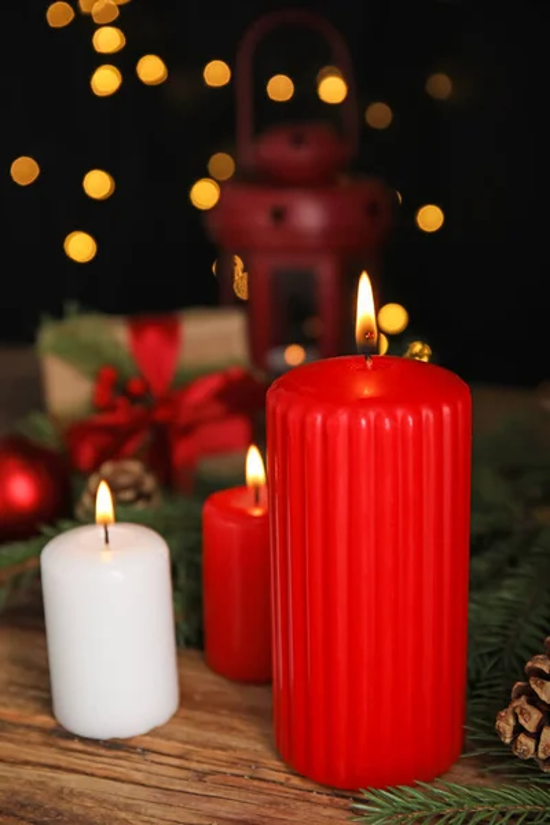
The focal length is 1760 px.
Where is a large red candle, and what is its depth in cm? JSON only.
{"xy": [370, 569], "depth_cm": 63.9}
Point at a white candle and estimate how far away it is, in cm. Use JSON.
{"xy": [109, 629], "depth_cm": 68.1}
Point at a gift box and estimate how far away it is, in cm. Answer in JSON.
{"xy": [150, 388], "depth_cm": 90.3}
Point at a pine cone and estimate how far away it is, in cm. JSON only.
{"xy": [121, 487], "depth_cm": 82.5}
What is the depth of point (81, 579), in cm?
67.6
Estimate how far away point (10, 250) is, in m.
1.257
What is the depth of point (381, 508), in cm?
63.4
